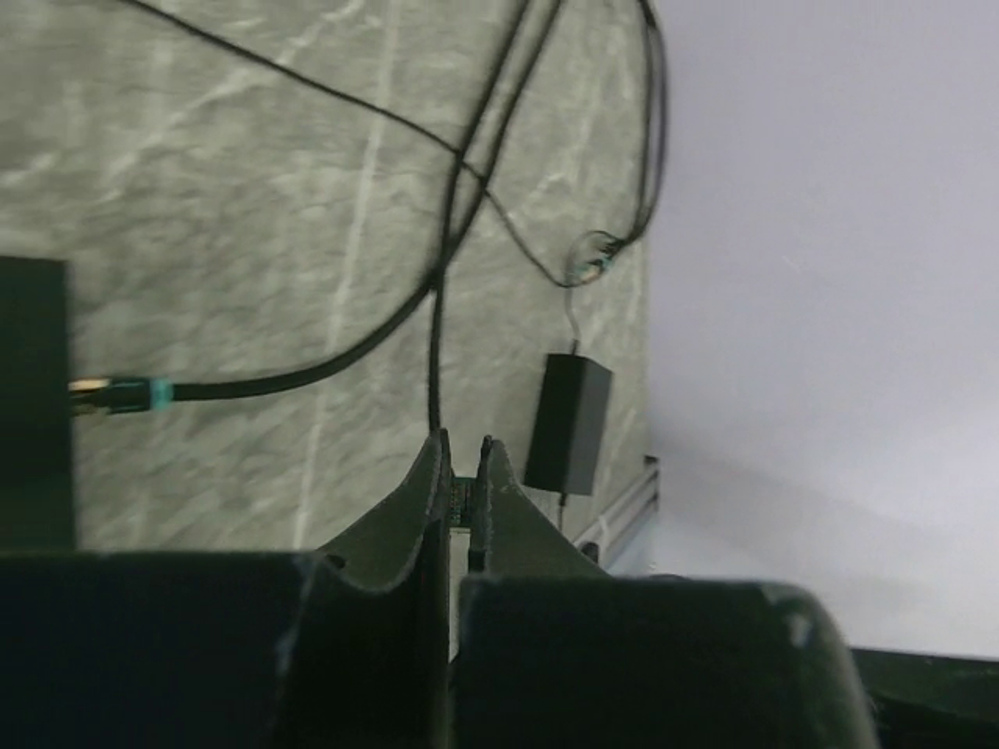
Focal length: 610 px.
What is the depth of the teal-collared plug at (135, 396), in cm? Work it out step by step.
Real span: about 3.3 cm
Edge pixels: (71, 396), (172, 396)
Apparent span = 172 - 71 = 101 px
Distance = focal length * real span / apparent span = 610 * 3.3 / 101 = 19.9 cm
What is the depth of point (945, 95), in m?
0.508
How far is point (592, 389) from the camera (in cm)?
47.4
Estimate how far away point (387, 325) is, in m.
0.325
